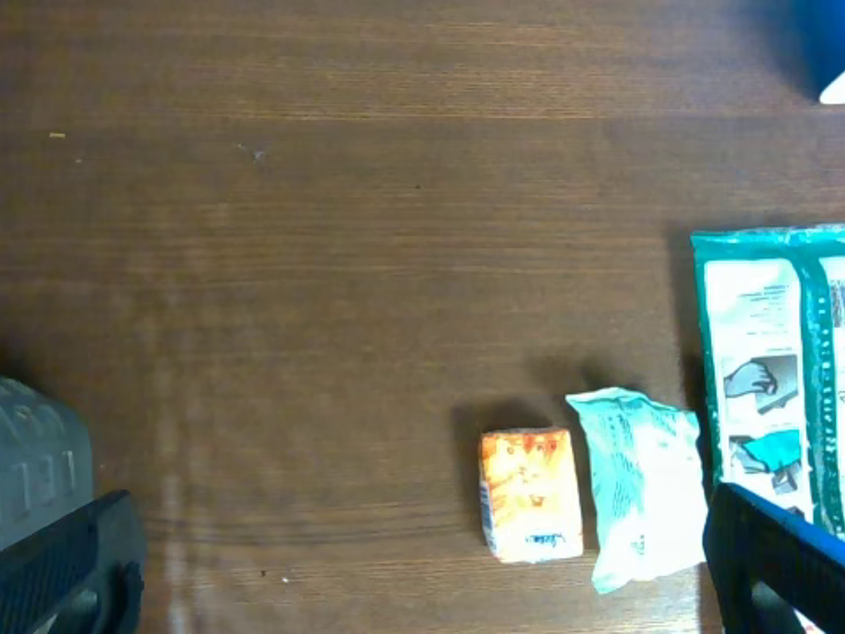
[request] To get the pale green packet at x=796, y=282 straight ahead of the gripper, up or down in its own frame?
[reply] Shift down.
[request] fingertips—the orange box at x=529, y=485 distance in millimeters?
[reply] It's 256 mm.
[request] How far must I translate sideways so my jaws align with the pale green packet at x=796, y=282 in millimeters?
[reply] My estimate is 236 mm to the right.
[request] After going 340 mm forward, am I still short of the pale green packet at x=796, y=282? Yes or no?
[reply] no
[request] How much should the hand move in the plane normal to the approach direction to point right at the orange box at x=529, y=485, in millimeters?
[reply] Move the gripper 60 mm to the right and 163 mm down.
